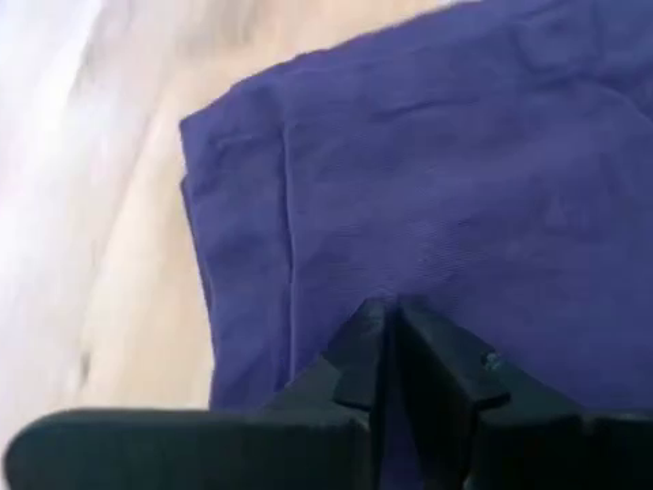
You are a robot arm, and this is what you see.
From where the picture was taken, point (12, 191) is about 7.1 inches away.
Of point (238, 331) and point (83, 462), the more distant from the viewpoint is point (238, 331).
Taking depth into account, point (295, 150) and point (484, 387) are 3.5 inches apart.
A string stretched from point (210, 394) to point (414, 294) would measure 2.4 inches.
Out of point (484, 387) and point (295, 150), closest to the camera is point (484, 387).
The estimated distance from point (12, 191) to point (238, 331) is 4.9 inches.
